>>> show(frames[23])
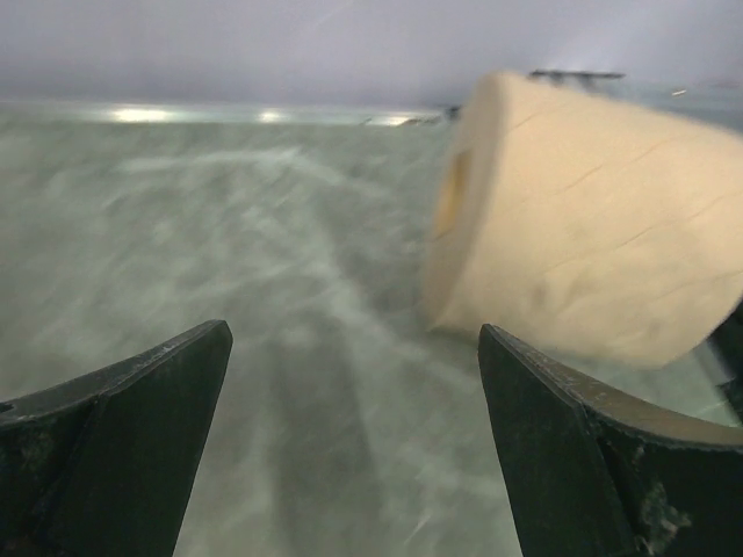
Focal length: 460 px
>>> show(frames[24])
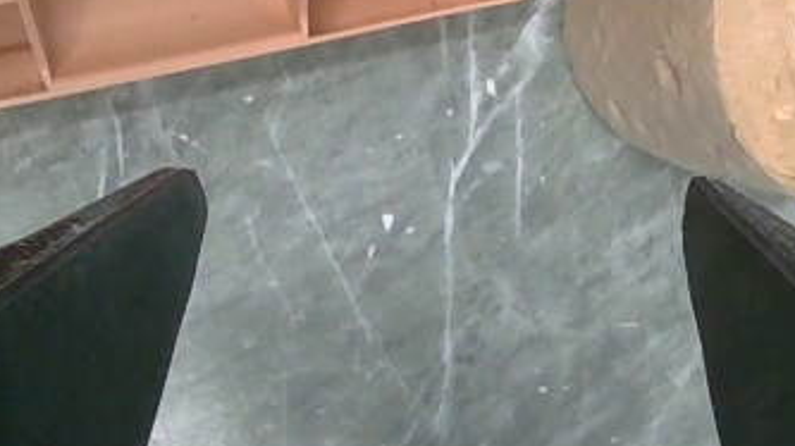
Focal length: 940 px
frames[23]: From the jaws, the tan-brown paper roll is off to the right as seen in the photo.
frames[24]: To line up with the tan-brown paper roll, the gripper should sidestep right.
